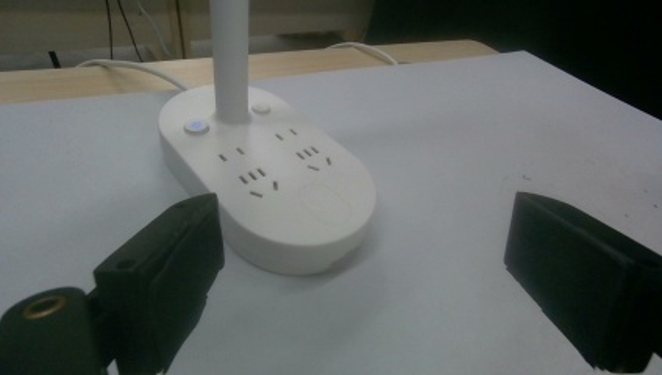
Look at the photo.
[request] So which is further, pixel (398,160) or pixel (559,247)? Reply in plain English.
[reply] As for pixel (398,160) and pixel (559,247), the farther away is pixel (398,160).
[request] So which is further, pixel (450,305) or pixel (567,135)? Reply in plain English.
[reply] As for pixel (450,305) and pixel (567,135), the farther away is pixel (567,135).
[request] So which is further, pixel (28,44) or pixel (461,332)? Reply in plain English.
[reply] As for pixel (28,44) and pixel (461,332), the farther away is pixel (28,44).
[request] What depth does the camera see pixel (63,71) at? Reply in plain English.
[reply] The distance from the camera to pixel (63,71) is 346 mm.
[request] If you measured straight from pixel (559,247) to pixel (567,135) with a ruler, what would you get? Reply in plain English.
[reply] The distance separating pixel (559,247) and pixel (567,135) is roughly 392 mm.
